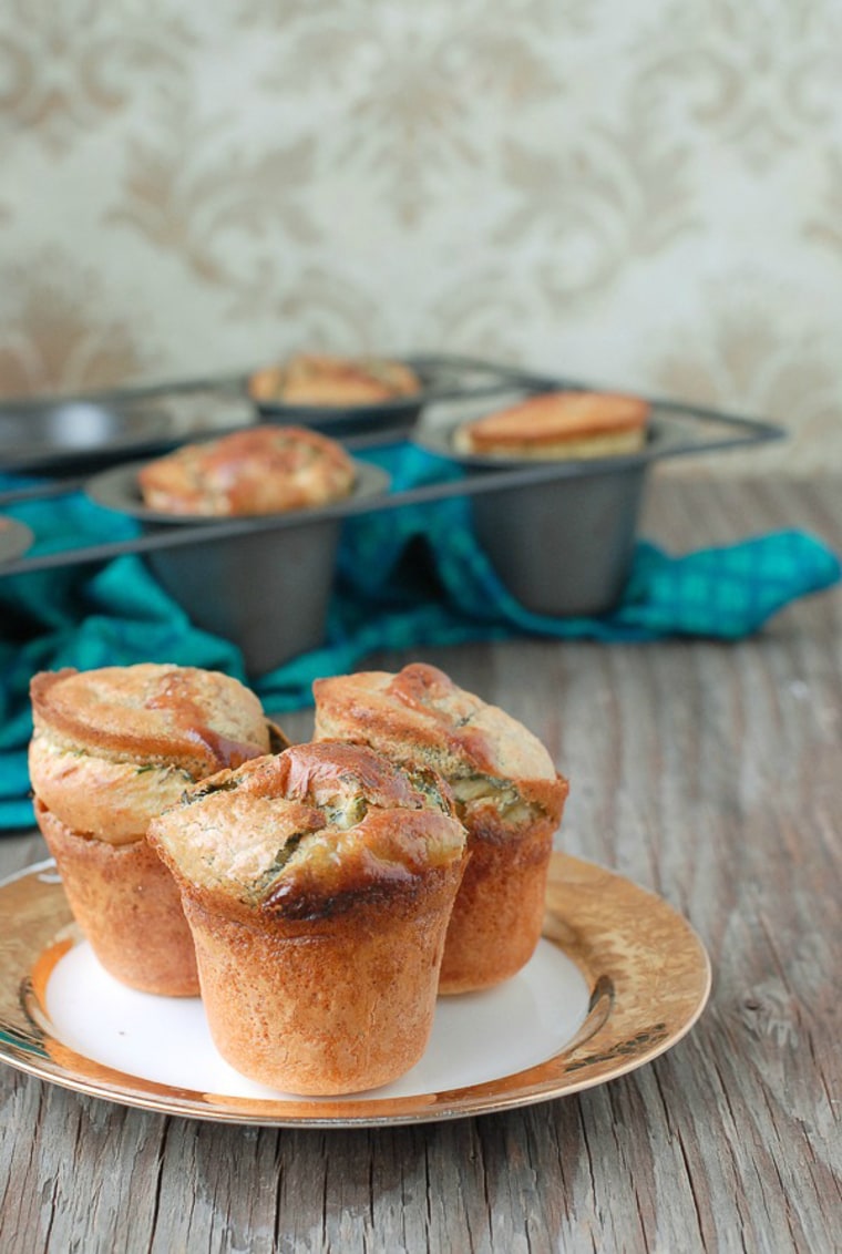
Question: Length of the golden brown popover top seen at <310, 832>, in inches? Roughly is fine. Digits only.
Answer: 3

Question: Set the gripper width for the muffin tin cup seen at <246, 567>: how wide is it, in inches? Roughly is fine. Digits only.
Answer: 3

Question: Is the width of the cracked popover crust seen at <318, 912> above 5 inches? Return a boolean.
Answer: False

Question: What width must the gripper clear to close on the popover base seen at <325, 988>, in inches? Roughly is fine. Digits only.
Answer: 2

